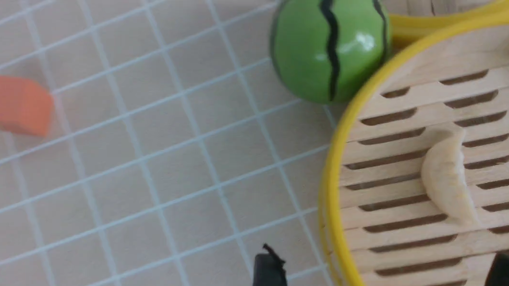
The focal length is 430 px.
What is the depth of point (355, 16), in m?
0.22
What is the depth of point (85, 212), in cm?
31.3
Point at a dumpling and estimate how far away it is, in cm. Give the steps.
Position in the image: (442, 173)
Opposite edges: (441, 140), (453, 219)
Span in the image = sqrt((453 - 441)^2 + (219 - 140)^2) = 80 px
Physical span: about 4.6 cm
Depth = focal length * physical span / span in the image = 430 * 4.6 / 80 = 24.7 cm
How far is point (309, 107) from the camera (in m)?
0.30
